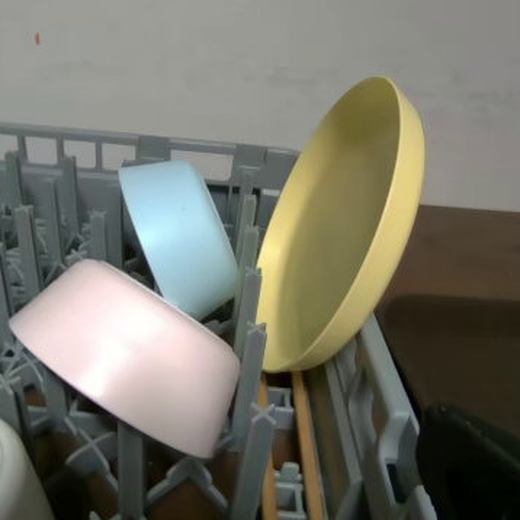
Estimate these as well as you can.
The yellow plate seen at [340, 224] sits 9.7in from the gripper's fingertips.
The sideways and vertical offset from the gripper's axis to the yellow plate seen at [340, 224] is 3.9in right and 1.8in down.
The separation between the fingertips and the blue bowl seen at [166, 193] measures 7.8in.
